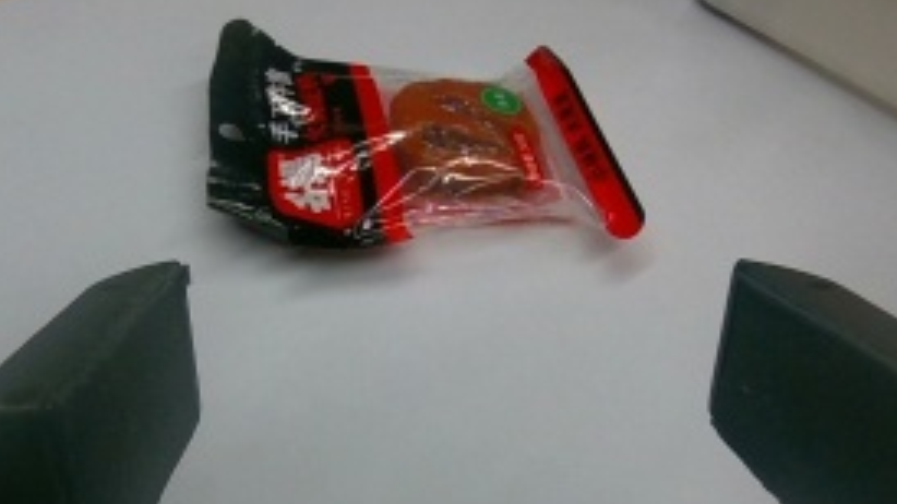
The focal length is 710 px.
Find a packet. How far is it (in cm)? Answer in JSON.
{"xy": [368, 155], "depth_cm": 26.0}
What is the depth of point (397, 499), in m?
0.195
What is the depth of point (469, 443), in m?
0.209
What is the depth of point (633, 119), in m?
0.325
